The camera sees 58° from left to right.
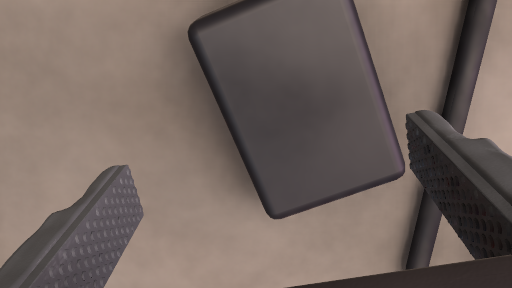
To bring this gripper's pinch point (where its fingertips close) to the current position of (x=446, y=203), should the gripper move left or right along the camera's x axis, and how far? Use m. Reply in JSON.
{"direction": "right", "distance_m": 0.053}

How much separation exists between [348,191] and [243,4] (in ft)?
0.405

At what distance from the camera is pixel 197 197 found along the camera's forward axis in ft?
1.075

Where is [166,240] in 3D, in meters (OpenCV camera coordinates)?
(-0.066, 0.072, 0.341)

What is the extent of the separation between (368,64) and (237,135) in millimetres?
82

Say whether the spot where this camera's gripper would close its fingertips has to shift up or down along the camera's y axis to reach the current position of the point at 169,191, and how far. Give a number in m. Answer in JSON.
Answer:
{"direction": "down", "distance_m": 0.025}

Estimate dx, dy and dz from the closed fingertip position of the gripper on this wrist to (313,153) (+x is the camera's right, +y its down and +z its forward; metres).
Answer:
(0.028, -0.004, 0.080)

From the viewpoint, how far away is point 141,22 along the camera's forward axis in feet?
0.939

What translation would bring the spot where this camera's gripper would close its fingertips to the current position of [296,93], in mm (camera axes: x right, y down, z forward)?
(17, -37, 68)

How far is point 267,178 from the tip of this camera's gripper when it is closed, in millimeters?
87

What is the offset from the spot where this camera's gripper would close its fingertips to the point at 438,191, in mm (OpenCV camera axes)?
(53, 6, -39)

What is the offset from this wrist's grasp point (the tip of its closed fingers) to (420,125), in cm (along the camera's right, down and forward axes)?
(5.2, -1.6, -2.5)

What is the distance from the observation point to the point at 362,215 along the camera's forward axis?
33.0 cm

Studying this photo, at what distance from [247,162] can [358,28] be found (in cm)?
9.7

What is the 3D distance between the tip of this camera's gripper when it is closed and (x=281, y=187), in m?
0.091

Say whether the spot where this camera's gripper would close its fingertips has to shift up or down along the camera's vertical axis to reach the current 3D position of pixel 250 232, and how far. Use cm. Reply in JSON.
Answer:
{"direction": "down", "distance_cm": 5.6}

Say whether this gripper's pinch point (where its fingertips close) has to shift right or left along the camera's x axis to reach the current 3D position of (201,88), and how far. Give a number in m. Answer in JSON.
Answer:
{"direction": "left", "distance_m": 0.040}

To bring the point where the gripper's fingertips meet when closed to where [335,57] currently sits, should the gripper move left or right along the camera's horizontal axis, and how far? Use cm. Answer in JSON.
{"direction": "right", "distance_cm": 3.8}

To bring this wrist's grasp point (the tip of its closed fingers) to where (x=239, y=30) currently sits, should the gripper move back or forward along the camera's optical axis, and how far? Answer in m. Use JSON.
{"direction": "forward", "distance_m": 0.057}

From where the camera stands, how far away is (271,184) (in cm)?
27.3
